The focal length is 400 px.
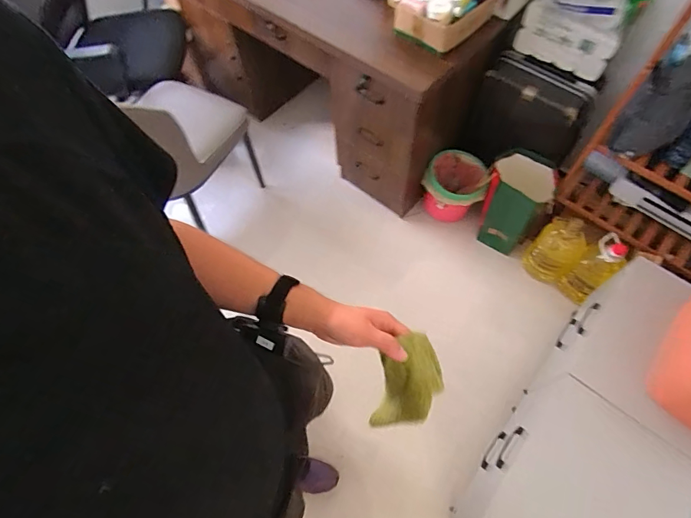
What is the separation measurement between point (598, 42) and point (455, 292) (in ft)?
3.483

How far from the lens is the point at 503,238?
5.638 feet

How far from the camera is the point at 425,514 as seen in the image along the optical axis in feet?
4.508

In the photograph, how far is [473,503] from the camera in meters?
1.342

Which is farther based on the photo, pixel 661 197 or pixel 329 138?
pixel 329 138

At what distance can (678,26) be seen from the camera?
1.124 m

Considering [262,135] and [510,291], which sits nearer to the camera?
[510,291]

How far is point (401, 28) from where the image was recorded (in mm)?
1304

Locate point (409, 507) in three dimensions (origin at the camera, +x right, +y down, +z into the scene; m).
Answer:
(0.223, 0.861, 1.405)

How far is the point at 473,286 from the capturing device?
5.948 ft

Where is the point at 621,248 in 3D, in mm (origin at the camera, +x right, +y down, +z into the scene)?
(985, -39, 1427)

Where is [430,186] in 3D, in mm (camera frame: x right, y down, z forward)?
(374, -317, 1762)

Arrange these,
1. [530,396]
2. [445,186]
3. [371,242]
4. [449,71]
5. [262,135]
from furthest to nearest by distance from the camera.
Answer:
[262,135], [371,242], [445,186], [530,396], [449,71]

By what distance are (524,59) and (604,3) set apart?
0.307 meters

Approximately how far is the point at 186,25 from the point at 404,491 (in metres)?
2.260

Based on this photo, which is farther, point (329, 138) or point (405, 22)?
point (329, 138)

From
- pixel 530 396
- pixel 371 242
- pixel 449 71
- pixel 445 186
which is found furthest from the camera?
pixel 371 242

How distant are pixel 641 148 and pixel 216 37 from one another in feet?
6.020

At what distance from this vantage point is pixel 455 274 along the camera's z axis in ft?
6.072

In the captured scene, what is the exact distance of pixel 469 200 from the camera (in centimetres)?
169.2

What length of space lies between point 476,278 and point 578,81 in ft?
2.800

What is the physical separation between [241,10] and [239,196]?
97.5 centimetres

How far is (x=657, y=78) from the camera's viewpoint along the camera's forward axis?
1.120 metres
